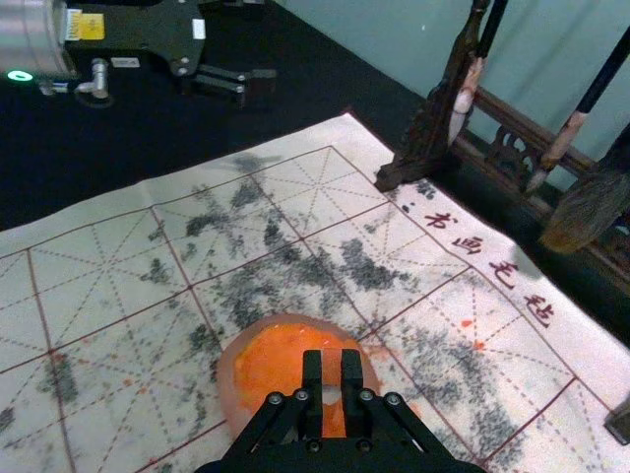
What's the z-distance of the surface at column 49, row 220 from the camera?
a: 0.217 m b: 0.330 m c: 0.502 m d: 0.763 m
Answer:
b
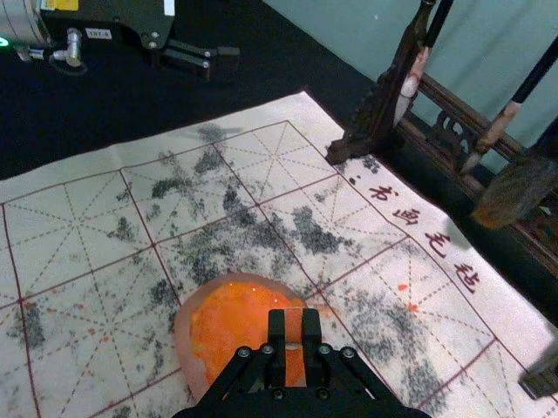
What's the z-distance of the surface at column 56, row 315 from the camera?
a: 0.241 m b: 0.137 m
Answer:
a
